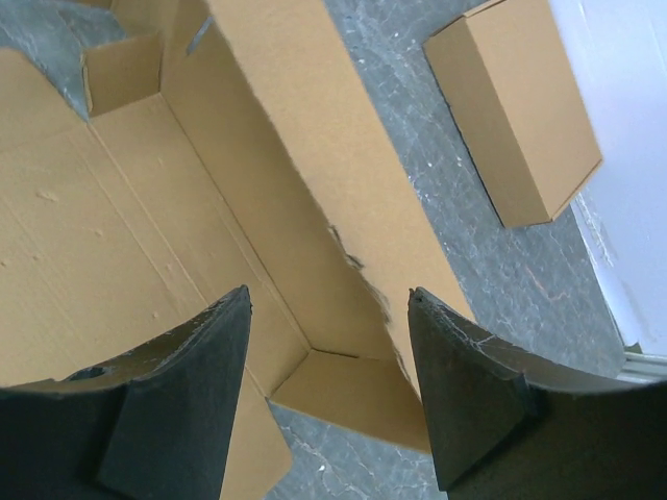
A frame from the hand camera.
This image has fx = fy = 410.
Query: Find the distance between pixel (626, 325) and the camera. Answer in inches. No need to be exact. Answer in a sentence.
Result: In camera coordinates, pixel (626, 325) has a depth of 28in.
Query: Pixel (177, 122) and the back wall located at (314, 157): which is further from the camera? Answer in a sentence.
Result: For pixel (177, 122) versus the back wall located at (314, 157), the deeper object is pixel (177, 122).
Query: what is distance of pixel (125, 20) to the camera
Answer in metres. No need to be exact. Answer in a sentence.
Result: Along the camera's viewing axis, pixel (125, 20) is 0.29m out.
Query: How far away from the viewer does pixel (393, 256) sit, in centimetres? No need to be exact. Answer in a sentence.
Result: The z-distance from the camera to pixel (393, 256) is 19cm.
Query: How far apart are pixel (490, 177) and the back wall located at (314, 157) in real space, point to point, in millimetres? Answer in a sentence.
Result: The distance of pixel (490, 177) from the back wall located at (314, 157) is about 398mm.
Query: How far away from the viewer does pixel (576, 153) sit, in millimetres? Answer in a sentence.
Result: Looking through the camera, pixel (576, 153) is about 536mm away.
